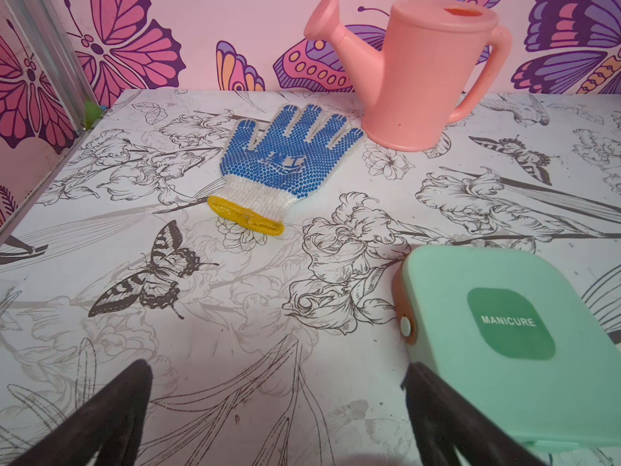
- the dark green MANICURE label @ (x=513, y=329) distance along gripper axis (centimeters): 4.8
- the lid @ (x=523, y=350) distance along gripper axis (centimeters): 3.8
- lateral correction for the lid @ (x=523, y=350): right
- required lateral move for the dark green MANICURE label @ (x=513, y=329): right
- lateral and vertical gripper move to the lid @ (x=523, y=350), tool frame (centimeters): 13.5 right and 3.3 down
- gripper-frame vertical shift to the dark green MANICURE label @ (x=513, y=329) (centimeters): 2.9 down
